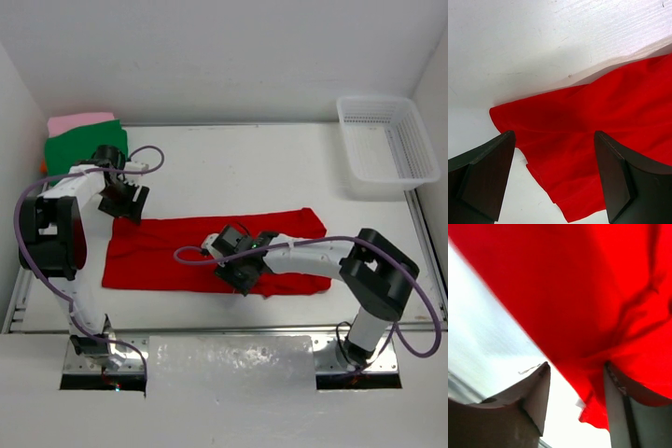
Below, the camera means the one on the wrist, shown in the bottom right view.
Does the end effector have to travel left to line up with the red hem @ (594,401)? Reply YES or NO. NO
